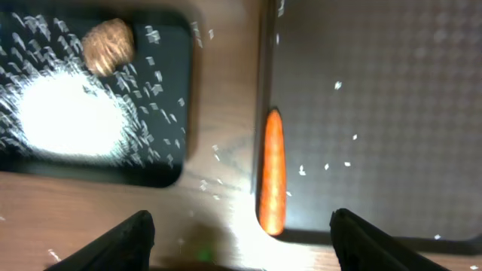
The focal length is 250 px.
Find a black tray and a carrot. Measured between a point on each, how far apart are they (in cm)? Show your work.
Black tray: pixel (370, 64), depth ≈ 26.6 cm
Carrot: pixel (273, 187), depth ≈ 26.5 cm
Difference in the image plane ≈ 17.2 cm
Depth difference = 26.6 - 26.5 = 0.1 cm
Distance = √(difference in the image plane² + depth difference²) = √(17.2² + 0.1²) = 17.2 cm
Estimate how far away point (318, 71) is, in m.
0.270
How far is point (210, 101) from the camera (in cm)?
28.3
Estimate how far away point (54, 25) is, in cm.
27.7
